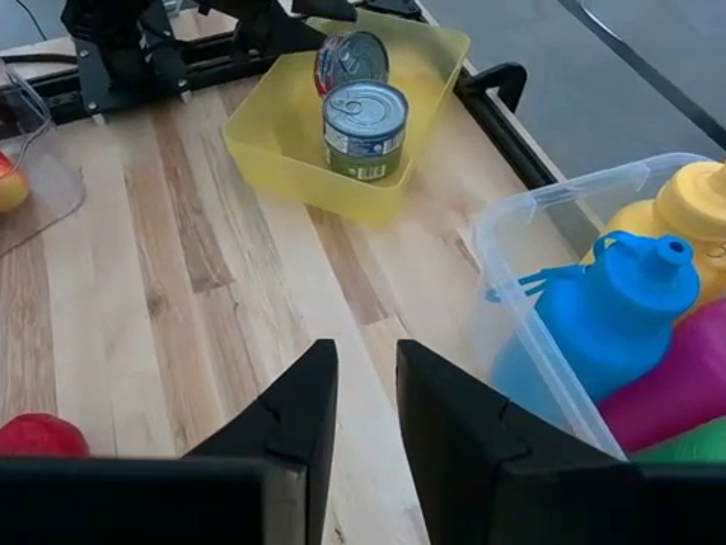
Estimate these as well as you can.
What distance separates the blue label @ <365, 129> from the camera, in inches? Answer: about 19.1 in
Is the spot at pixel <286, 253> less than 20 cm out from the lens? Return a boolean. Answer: false
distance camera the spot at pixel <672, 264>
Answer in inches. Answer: about 9.7 in
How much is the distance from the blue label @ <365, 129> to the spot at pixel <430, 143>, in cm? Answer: about 11.2 cm
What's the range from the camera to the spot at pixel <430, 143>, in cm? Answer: about 56.8 cm
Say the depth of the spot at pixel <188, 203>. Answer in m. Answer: about 0.508 m
